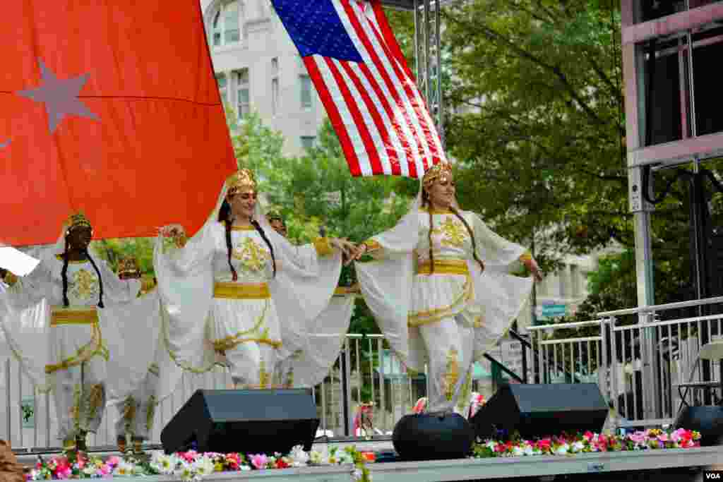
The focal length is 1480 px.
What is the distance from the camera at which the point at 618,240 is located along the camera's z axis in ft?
76.7

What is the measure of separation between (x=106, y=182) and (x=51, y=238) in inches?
38.3

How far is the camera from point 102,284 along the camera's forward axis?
12.9 m

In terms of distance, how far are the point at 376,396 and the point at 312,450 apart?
586 inches

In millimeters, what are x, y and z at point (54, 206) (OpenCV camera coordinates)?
(-3104, -349, 14938)

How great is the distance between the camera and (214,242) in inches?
443

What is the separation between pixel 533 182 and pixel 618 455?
534 inches

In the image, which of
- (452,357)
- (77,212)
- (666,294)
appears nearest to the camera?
(452,357)

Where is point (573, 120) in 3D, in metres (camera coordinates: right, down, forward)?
(3.38, -1.92, 23.56)

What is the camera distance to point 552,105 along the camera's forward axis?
24.0m

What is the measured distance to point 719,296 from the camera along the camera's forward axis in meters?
15.2

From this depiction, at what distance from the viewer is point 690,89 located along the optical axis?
618 inches

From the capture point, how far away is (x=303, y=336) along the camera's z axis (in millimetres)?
12219

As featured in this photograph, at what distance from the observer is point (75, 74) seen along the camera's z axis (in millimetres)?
15453

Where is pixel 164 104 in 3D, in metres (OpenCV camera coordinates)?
(-2.11, -1.46, 15.86)

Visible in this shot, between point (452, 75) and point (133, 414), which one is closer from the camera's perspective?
point (133, 414)

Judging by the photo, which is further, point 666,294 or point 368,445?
point 666,294

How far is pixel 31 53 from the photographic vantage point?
15.3 meters

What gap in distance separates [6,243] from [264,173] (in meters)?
20.4

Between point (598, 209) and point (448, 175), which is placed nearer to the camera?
point (448, 175)

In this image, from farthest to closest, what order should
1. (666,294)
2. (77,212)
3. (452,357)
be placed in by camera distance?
(666,294), (77,212), (452,357)

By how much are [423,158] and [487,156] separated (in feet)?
29.1

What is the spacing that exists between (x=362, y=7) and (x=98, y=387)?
5.58 meters
